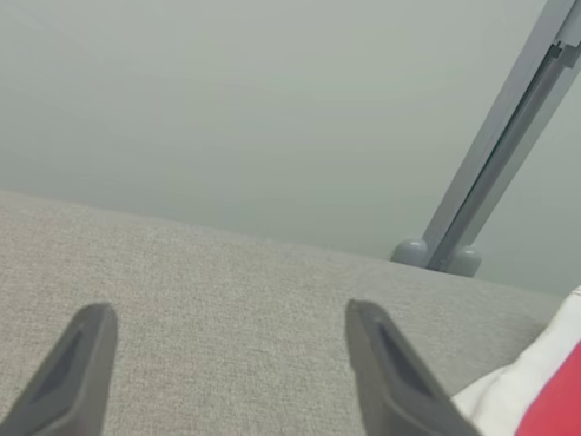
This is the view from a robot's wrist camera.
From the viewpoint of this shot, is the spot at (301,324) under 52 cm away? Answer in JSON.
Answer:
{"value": true}
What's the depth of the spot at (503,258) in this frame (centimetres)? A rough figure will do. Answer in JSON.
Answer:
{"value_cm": 75}
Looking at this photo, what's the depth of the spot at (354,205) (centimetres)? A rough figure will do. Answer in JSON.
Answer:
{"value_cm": 66}
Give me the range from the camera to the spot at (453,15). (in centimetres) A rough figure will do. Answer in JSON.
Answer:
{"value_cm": 56}
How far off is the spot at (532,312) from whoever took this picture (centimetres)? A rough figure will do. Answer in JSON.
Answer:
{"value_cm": 39}
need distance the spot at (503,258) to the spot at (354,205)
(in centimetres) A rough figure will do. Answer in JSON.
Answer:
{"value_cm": 22}
